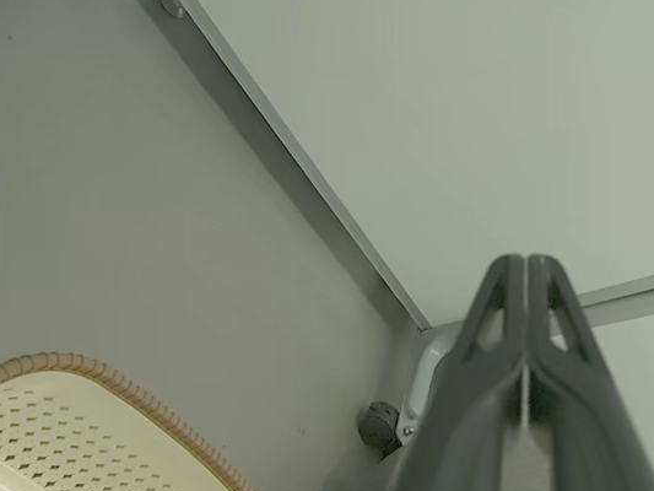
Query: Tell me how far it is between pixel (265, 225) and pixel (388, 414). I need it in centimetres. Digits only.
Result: 31.7
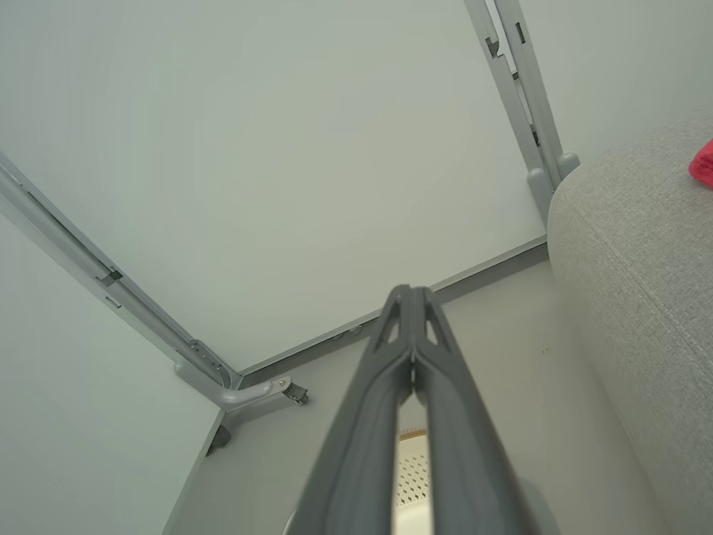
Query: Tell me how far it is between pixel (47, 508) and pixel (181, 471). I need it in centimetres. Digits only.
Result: 24.3
